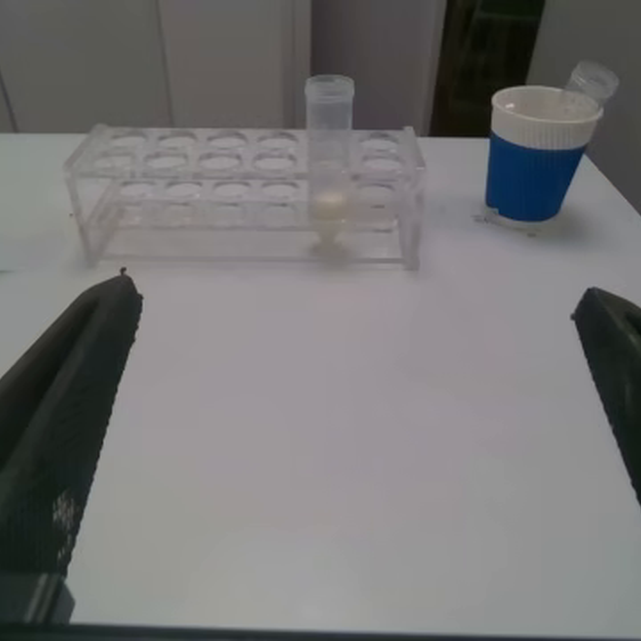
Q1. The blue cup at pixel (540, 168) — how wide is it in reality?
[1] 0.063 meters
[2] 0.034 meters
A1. [1]

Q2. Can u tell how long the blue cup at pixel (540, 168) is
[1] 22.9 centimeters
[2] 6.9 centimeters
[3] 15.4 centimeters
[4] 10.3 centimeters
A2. [4]

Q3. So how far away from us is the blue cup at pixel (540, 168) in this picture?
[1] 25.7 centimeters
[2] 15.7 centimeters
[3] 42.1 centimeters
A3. [3]

